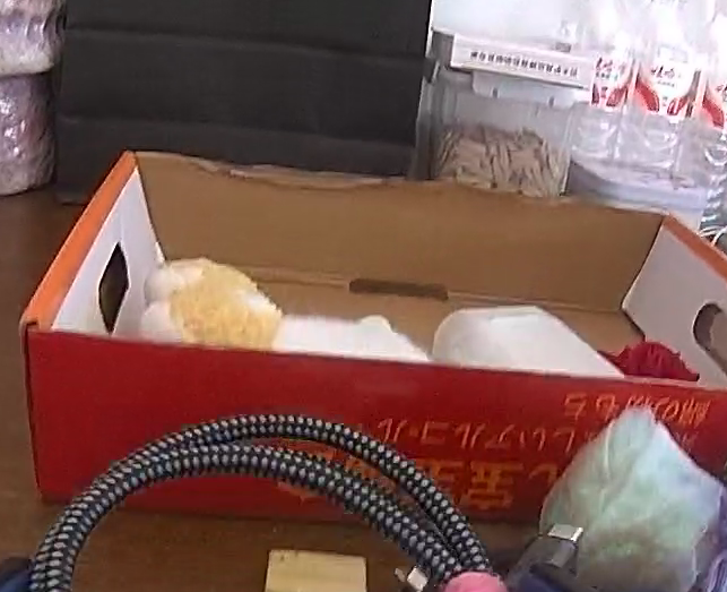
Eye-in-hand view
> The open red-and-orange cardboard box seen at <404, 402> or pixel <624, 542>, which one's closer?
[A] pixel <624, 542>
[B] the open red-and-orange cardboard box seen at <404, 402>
[A]
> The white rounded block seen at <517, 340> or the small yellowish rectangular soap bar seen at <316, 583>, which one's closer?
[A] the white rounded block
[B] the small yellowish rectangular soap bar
[B]
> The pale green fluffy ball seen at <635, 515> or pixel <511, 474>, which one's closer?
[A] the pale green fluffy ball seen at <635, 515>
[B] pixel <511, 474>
[A]
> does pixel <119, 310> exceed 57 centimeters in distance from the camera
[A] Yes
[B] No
[B]
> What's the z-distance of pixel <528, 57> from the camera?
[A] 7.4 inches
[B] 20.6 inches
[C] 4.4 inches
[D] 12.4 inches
[B]
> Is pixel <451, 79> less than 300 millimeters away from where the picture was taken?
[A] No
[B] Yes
[A]
